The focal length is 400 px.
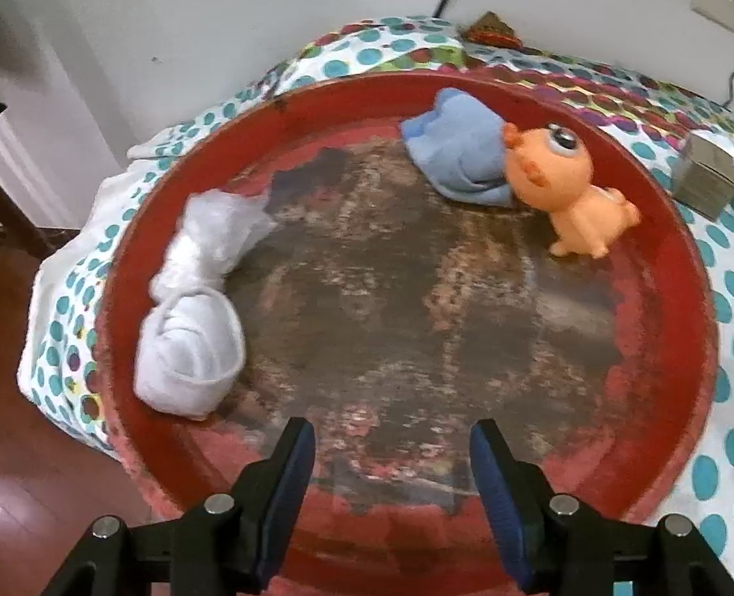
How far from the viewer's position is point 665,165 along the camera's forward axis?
252 mm

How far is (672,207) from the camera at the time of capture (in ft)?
0.58

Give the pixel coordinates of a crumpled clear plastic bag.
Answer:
(219, 229)

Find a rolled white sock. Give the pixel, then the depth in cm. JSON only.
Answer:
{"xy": [190, 352], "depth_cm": 15.1}

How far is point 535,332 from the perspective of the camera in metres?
0.19

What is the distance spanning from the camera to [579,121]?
0.22 m

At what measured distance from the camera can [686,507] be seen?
12.6 centimetres

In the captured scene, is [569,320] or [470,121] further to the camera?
[470,121]

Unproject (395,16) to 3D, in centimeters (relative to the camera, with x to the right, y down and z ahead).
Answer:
(2.8, -34.0, 39.3)

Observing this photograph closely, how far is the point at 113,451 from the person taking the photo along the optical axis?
0.35 meters

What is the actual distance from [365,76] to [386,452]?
254mm

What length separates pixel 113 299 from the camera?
18.1 centimetres

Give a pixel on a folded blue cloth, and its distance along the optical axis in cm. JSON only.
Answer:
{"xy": [453, 157], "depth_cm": 21.6}

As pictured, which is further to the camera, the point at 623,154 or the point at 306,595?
the point at 623,154

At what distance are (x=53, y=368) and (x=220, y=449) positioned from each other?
338mm

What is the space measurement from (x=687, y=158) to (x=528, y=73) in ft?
0.62

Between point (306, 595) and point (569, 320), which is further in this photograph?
point (569, 320)

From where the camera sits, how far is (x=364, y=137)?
28.0 cm

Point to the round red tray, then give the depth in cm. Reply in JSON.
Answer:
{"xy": [694, 339], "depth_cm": 14.3}

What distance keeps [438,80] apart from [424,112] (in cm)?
2.9

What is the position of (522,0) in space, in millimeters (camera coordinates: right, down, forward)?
(166, -336, 330)
